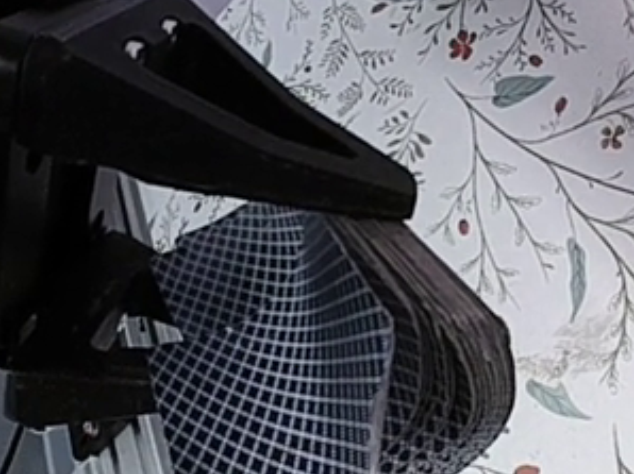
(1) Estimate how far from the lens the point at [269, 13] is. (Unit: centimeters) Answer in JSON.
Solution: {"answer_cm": 50.9}
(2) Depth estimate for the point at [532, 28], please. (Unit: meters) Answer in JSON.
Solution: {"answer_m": 0.336}
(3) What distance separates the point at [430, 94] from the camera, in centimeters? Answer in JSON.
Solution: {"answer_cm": 37.0}
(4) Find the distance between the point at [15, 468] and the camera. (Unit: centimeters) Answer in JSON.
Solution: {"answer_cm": 54.9}
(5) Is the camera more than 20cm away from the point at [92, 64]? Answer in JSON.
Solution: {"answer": false}
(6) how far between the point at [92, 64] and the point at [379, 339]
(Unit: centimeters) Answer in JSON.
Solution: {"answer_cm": 6.7}
